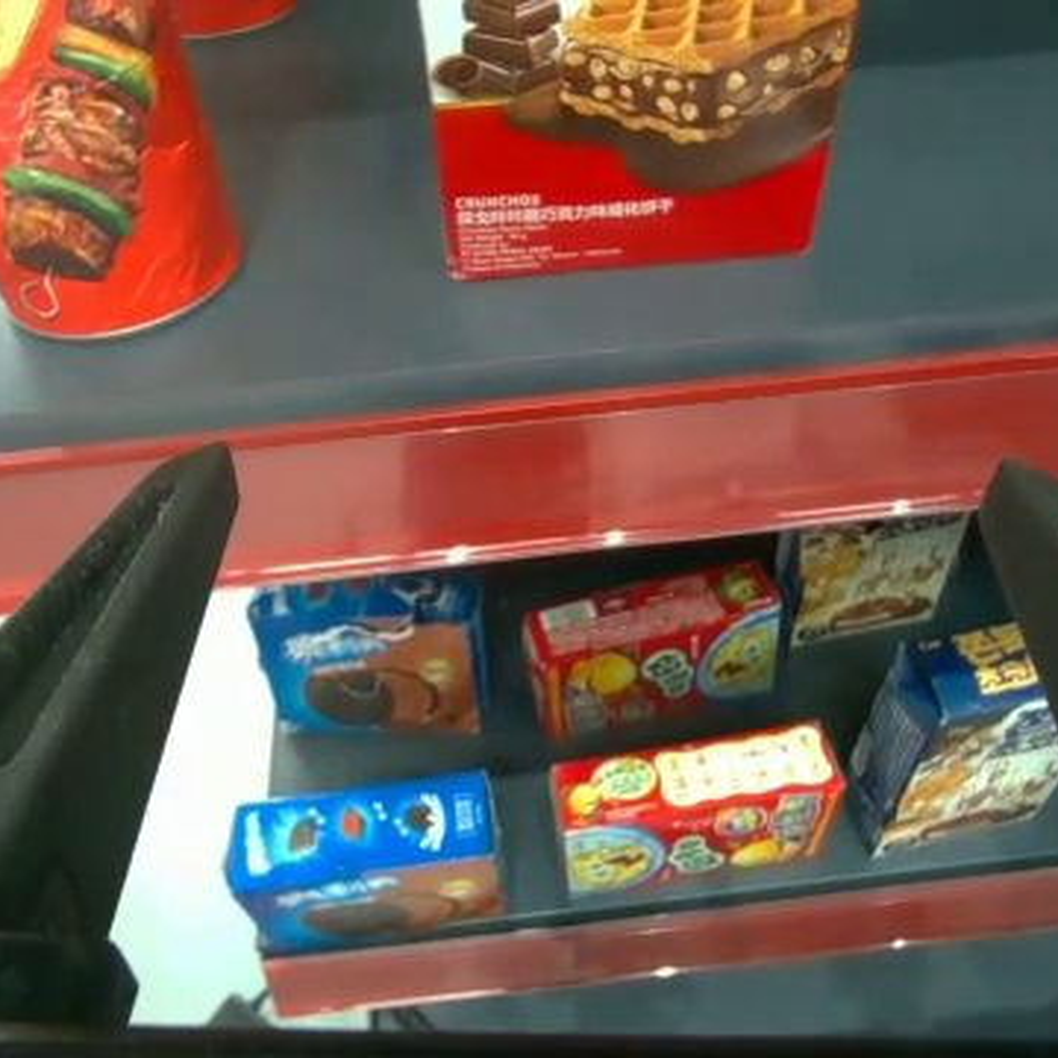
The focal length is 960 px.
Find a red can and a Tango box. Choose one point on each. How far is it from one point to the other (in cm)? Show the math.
Red can: pixel (39, 98), depth ≈ 21.0 cm
Tango box: pixel (633, 113), depth ≈ 22.4 cm
Gap across the image ≈ 13.3 cm
Depth gap = 22.4 − 21.0 = 1.4 cm
Total distance = √(gap across the image² + depth gap²) = √(13.3² + 1.4²) = 13.4 cm
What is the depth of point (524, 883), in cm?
53.7
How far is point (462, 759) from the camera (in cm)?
59.9
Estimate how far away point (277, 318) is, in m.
0.252
